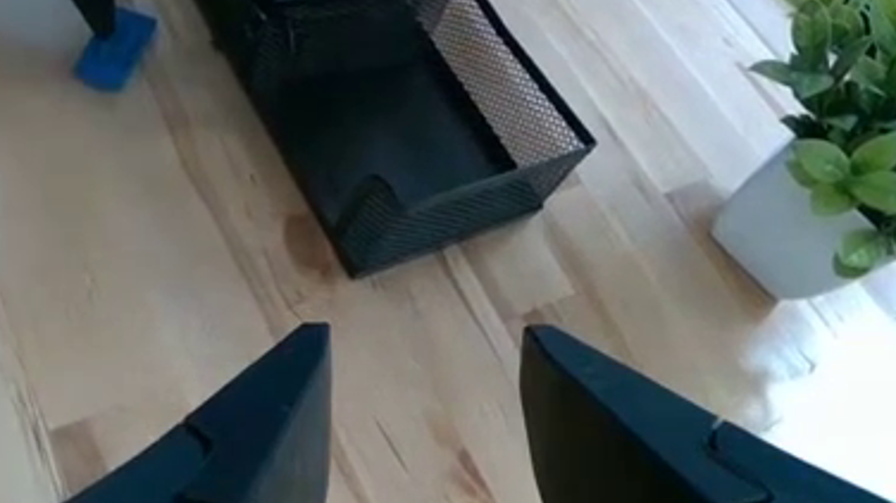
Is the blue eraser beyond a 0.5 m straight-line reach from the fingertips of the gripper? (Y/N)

N

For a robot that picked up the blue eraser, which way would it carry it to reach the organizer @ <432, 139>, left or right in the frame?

right

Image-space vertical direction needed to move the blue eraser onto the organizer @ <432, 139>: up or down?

down

